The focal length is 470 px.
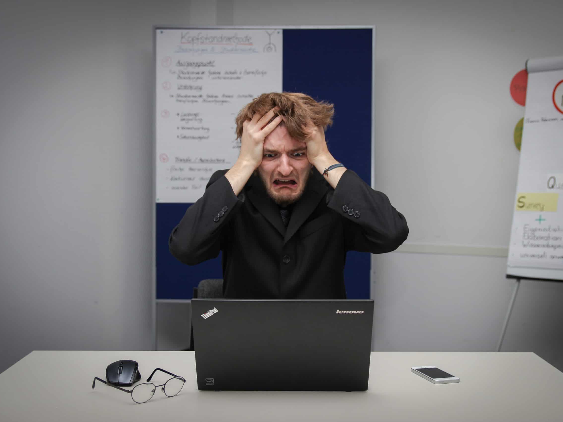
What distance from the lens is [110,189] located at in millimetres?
3100

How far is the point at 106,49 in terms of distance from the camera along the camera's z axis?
3077 mm

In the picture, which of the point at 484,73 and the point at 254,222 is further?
the point at 484,73

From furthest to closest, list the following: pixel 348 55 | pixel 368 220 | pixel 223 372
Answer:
pixel 348 55
pixel 368 220
pixel 223 372

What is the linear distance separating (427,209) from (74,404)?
2.45 metres

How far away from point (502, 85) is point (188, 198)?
212cm

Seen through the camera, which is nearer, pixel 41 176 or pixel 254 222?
pixel 254 222

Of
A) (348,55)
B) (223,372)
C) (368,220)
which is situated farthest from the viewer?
(348,55)

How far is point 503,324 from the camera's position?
2.62m

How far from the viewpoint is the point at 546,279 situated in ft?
8.16

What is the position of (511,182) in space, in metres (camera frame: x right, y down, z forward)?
(1.50, -0.18, 3.00)

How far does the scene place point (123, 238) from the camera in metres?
3.11

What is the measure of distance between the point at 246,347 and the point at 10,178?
8.81 ft

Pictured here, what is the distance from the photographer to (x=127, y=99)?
308cm

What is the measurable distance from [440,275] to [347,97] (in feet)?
4.33

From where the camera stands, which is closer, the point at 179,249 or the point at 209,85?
the point at 179,249

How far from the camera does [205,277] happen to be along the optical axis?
114 inches

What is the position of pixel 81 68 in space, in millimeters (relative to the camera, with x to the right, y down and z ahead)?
(-1308, -931, 3089)

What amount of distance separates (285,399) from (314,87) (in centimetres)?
208

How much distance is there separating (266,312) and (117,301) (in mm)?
2341

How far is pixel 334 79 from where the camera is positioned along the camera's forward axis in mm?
2807

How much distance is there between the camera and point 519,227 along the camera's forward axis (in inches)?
101

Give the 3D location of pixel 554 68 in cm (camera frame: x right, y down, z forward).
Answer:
(150, -78, 253)
